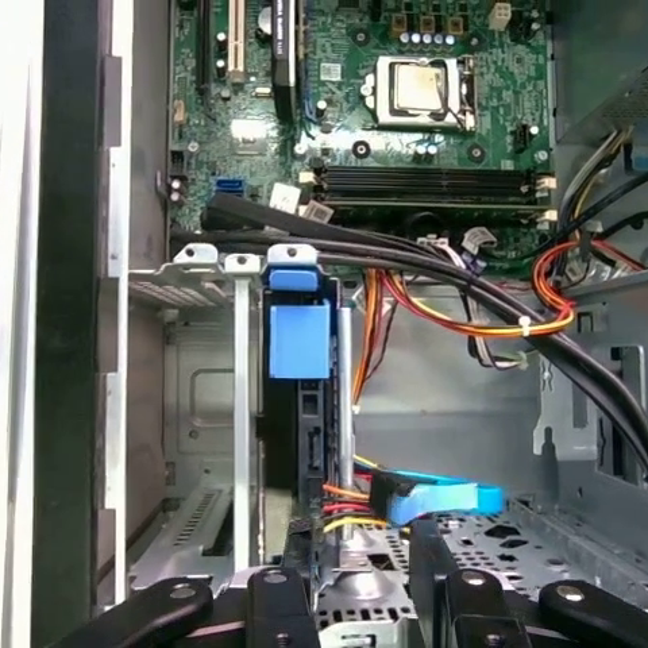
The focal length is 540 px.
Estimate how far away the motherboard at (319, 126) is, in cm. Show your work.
Physical size ≈ 24.5 cm
Edges: (170, 126), (548, 126)
Apparent size = 548 − 170 = 378 px
Distance = focal length × physical size ÷ apparent size = 540 × 24.5 ÷ 378 = 35.0 cm
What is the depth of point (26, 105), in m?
0.346
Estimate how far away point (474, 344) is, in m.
0.294
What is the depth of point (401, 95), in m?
0.338
